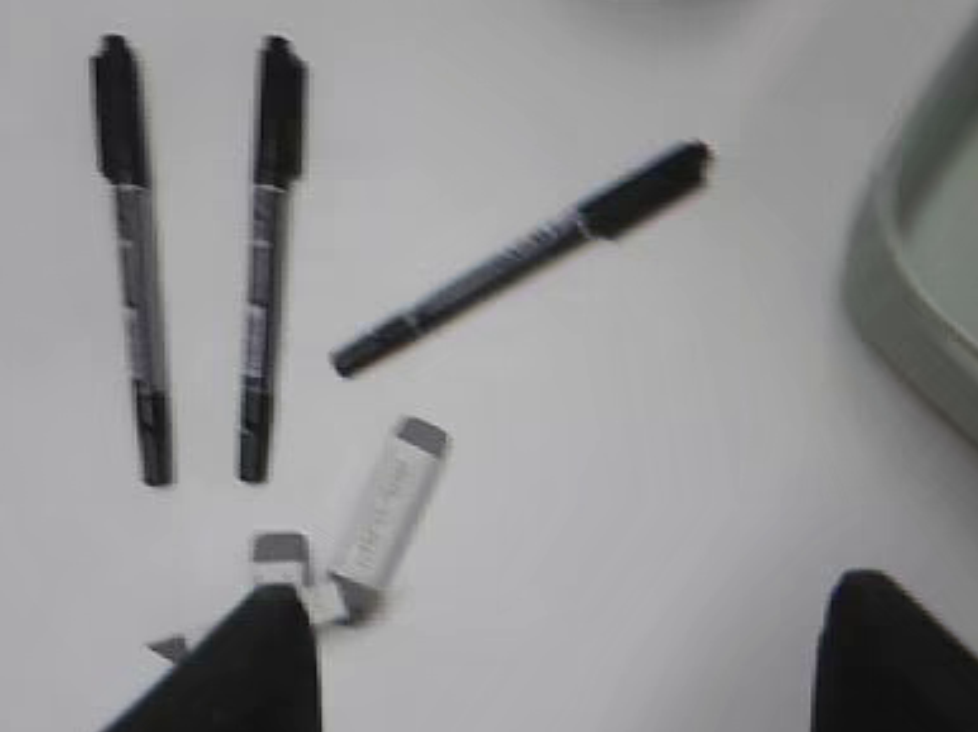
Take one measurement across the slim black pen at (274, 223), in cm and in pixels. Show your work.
Real size ≈ 13.9 cm
Edges: (260, 483), (284, 43)
Size in pixels = √((284 - 260)² + (483 - 43)²) = 441 px
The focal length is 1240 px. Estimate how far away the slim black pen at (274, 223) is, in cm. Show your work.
Depth = focal length · real size / size in pixels = 1240 · 13.9 / 441 = 39.1 cm
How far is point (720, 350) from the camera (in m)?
0.40
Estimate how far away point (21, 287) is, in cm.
38.7
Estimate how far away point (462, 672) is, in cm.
37.9
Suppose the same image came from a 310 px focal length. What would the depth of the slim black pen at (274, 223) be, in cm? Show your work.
Depth = focal length · real size / size in pixels = 310 · 13.9 / 441 = 9.8 cm
